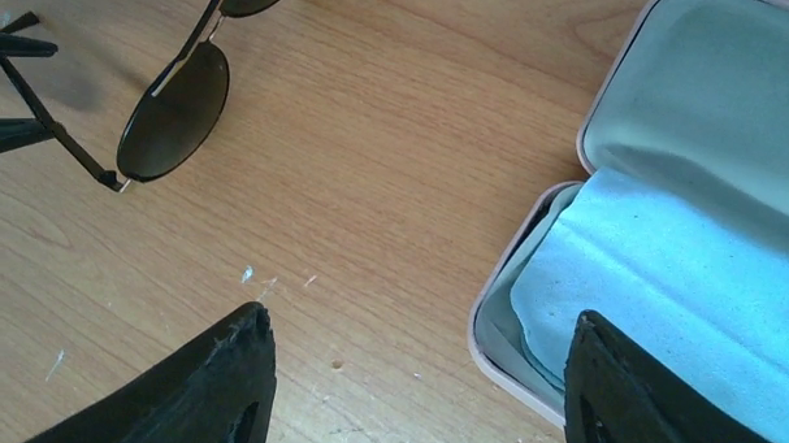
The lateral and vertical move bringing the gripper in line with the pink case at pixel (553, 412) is 0.036 m to the right and 0.054 m down.
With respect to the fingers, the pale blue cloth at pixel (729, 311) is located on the right.
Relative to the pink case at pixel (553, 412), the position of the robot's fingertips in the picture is higher.
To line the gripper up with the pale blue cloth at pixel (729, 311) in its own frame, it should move 0.090 m to the right and 0.036 m down.
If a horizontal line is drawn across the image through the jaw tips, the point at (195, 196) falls above it.
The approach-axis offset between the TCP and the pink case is 0.021 m.
